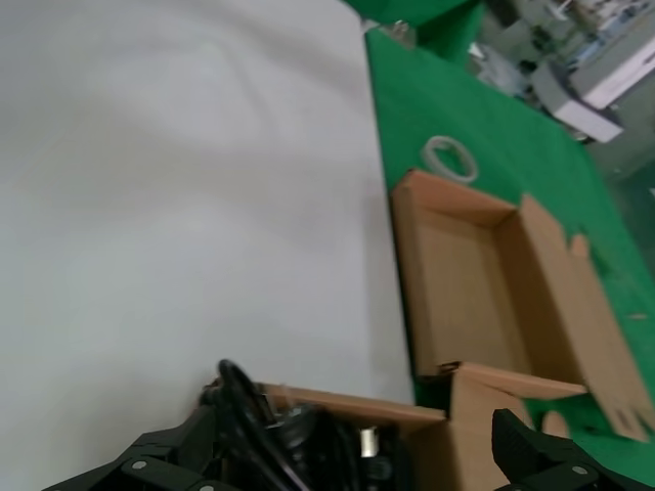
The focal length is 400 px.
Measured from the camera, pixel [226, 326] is 31.9 cm away.
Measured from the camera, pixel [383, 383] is 36.0 cm away.
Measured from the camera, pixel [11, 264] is 27.1 cm away.
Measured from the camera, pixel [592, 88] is 264.7 cm away.
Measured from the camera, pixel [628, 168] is 325.3 cm away.
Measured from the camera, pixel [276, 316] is 34.5 cm away.
